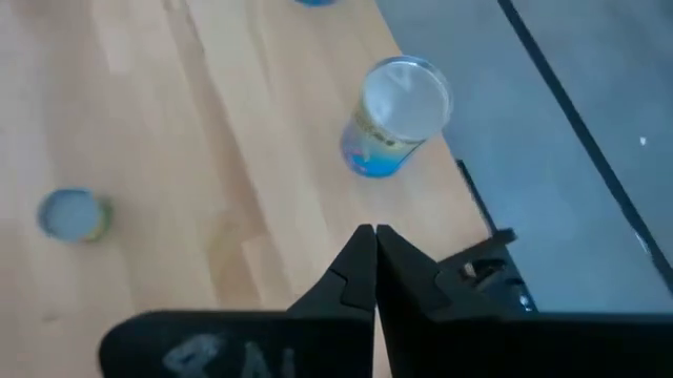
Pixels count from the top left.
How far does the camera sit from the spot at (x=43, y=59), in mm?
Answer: 466 mm
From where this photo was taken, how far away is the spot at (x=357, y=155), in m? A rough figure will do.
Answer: 0.31 m
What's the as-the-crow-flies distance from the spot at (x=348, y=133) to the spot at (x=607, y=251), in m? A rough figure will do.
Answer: 1.64 m
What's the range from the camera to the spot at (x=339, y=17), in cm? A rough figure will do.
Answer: 37 cm
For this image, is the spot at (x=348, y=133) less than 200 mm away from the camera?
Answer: no
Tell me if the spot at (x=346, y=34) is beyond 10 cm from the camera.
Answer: yes
